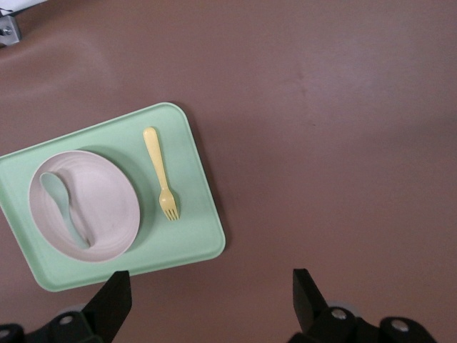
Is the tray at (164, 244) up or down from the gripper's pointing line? down
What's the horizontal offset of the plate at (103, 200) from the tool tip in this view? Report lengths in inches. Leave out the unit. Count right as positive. -8.0
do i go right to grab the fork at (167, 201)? no
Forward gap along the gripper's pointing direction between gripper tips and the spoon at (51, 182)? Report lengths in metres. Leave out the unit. 0.301
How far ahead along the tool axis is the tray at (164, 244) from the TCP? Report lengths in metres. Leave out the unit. 0.309
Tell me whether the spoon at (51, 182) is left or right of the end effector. left
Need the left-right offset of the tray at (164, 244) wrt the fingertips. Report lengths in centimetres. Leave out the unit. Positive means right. -10.1
